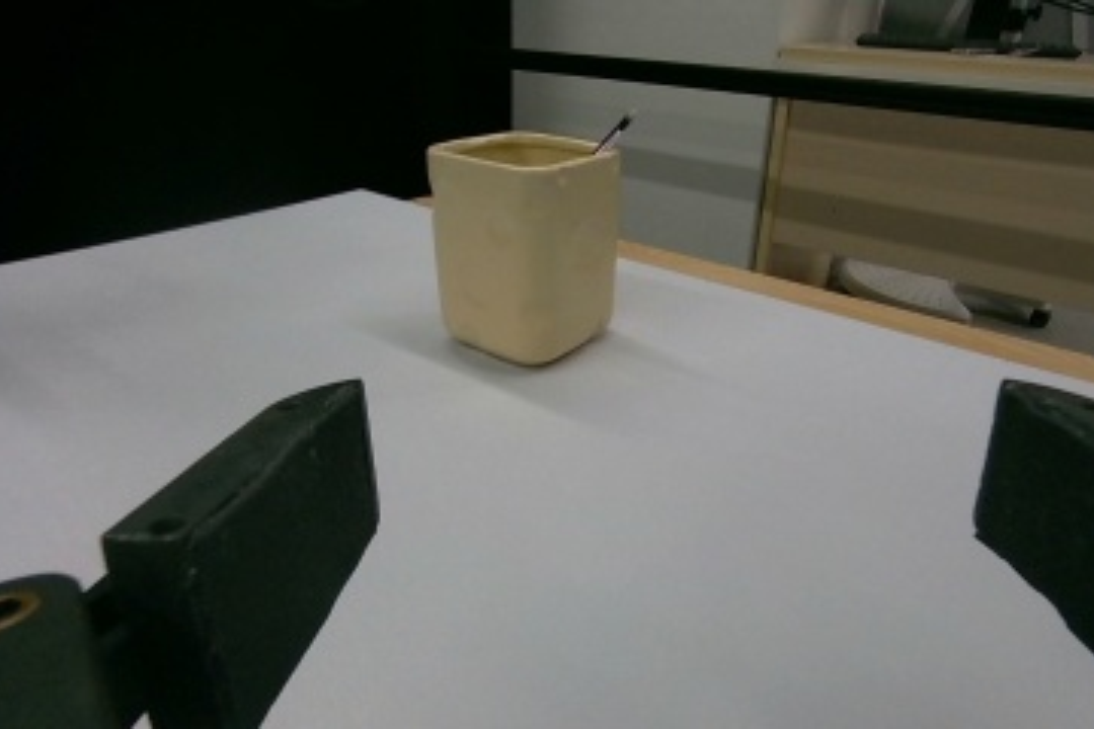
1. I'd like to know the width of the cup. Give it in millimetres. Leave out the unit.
97
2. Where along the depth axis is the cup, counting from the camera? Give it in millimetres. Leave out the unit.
310
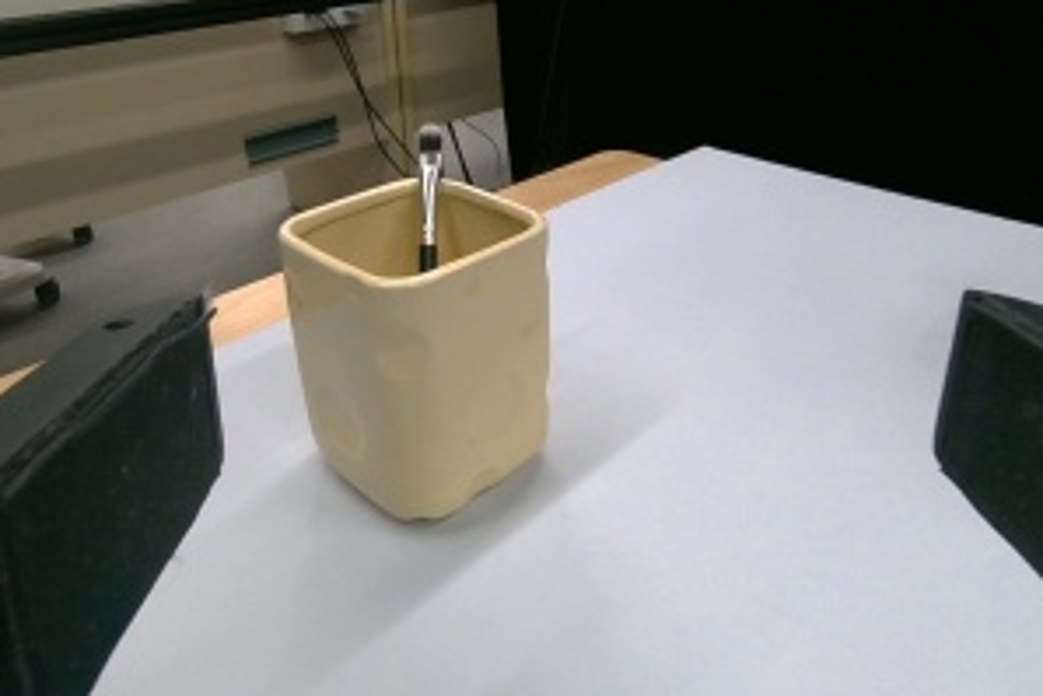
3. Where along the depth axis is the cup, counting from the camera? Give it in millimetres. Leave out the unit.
251
